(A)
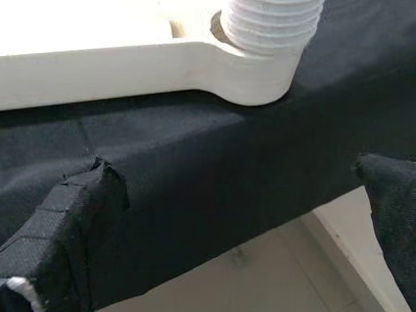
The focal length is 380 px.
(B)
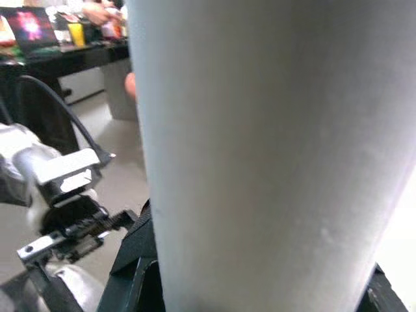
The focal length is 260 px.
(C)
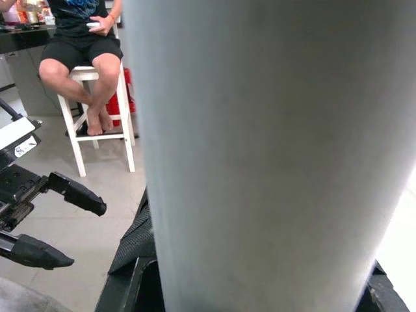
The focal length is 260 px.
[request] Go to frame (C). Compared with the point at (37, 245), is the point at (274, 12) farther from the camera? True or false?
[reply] false
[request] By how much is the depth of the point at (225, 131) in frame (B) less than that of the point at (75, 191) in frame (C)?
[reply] 25 centimeters
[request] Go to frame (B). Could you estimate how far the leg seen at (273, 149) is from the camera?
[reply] 5 centimeters
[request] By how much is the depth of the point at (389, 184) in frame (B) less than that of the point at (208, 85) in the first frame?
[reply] 17 centimeters
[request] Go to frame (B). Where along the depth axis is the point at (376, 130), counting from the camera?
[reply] 5 centimeters
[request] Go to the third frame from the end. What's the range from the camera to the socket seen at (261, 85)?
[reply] 21 centimeters
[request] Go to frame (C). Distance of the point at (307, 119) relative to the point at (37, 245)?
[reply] 28 centimeters
